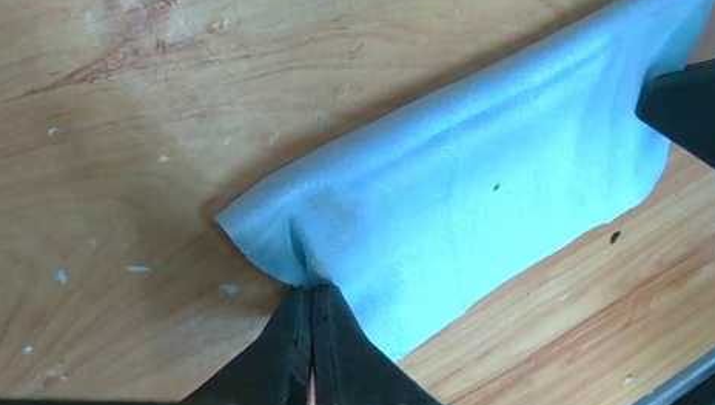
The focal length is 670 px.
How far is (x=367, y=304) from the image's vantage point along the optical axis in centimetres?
15.9

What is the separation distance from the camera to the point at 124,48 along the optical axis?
107 mm

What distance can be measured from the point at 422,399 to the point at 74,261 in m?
0.07

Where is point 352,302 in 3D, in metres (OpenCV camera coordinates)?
(-0.002, 0.023, 0.156)

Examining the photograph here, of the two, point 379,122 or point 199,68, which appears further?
point 379,122

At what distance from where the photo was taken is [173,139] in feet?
0.39

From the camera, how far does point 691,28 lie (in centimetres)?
17.7

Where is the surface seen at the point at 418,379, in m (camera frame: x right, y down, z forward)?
(0.017, 0.050, 0.190)

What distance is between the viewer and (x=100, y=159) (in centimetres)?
11.2

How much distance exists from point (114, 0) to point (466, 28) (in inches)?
2.90

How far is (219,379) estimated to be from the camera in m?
0.09

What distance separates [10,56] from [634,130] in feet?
0.51

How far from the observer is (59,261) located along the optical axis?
116 millimetres

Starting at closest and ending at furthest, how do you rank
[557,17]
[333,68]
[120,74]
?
[120,74]
[333,68]
[557,17]

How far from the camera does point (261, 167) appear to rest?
0.13m

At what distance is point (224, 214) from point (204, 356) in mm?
35

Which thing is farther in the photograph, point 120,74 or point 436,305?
point 436,305

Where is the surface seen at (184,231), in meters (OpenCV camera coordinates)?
(-0.034, 0.006, 0.127)

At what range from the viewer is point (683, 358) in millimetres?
281

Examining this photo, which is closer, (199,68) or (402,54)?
(199,68)

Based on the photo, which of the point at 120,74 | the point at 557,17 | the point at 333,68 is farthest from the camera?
the point at 557,17

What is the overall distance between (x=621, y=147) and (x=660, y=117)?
1.2cm

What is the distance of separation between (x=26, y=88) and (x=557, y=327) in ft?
0.57
